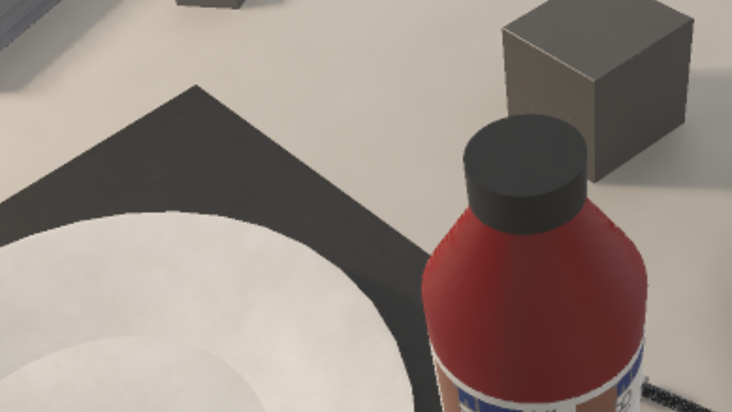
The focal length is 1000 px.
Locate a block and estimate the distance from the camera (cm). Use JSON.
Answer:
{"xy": [601, 68], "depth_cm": 41.8}

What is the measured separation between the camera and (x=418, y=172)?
47.8cm

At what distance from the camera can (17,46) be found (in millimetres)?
620

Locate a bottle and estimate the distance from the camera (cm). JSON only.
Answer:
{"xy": [537, 343], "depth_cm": 25.4}

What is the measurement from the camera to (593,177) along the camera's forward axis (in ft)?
1.477

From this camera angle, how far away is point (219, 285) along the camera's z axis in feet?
1.401

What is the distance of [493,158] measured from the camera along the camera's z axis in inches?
9.68

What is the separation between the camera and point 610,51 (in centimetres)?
42.5

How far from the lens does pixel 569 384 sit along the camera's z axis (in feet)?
0.855
